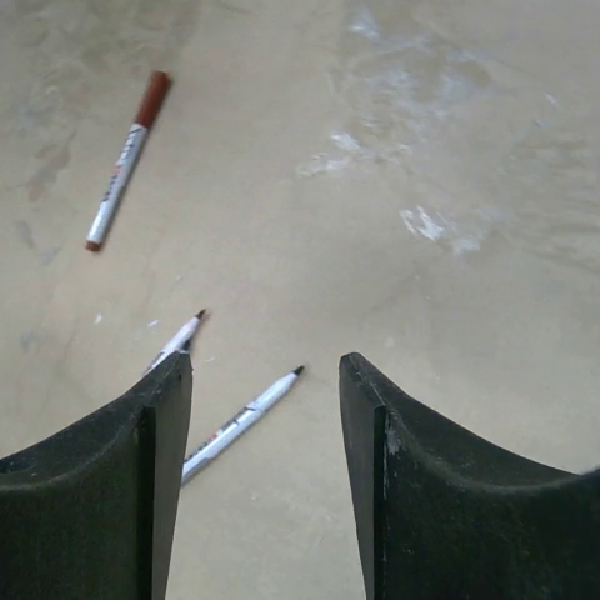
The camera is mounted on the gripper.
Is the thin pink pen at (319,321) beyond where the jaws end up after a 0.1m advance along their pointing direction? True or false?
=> Thin pink pen not visible.
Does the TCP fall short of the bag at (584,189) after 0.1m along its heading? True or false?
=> No bag in this image.
Give the pixel coordinates of a red-capped pen.
=> (128,159)
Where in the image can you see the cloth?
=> No cloth visible.
